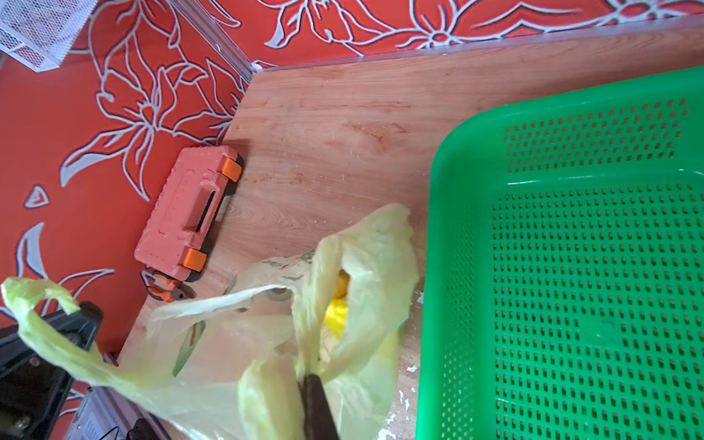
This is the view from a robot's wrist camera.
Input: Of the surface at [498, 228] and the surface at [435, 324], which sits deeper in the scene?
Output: The surface at [498, 228]
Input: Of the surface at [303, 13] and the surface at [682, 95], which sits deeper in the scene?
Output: The surface at [303, 13]
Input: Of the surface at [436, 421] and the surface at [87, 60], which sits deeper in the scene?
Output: The surface at [87, 60]
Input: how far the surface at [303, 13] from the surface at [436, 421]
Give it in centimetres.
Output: 64.1 centimeters
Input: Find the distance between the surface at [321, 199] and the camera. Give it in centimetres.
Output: 55.5 centimeters
